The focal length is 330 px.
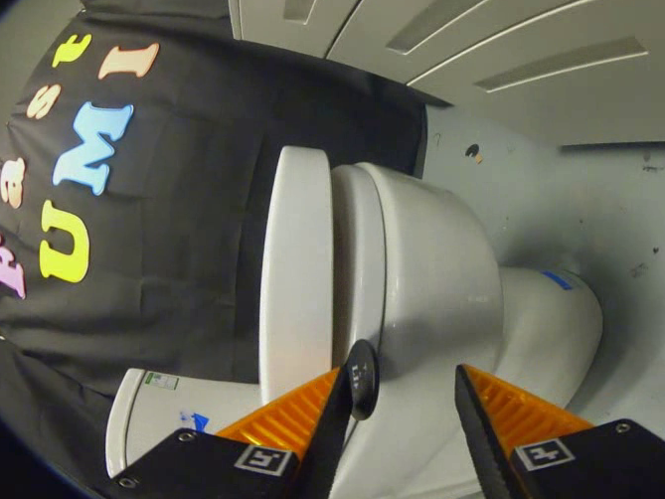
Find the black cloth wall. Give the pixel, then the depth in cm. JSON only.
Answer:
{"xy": [188, 212], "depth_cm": 95.7}

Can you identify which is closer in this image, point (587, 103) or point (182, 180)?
point (587, 103)

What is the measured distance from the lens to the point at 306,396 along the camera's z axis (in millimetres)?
121

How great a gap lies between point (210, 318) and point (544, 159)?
3.470 feet

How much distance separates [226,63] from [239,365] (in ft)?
3.846

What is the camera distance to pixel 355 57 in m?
0.309

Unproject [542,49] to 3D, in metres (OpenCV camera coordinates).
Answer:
(0.154, -0.184, 0.169)

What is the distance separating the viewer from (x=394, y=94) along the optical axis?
99.3 centimetres

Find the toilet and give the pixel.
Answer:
(436,281)

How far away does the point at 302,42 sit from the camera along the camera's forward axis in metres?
0.294

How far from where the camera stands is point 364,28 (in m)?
0.235

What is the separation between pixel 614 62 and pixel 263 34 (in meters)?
0.348

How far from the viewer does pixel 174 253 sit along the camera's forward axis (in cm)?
96.9

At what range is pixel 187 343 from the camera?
1.013 m

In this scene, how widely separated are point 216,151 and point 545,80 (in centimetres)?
93.5

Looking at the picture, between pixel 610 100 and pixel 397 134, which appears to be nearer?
pixel 610 100

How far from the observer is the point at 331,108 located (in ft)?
3.216

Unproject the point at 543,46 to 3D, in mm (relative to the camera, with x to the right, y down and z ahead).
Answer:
(151, -183, 164)

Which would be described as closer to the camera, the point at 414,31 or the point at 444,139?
the point at 414,31

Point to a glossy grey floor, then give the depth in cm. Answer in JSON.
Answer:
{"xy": [655, 261], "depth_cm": 26.1}
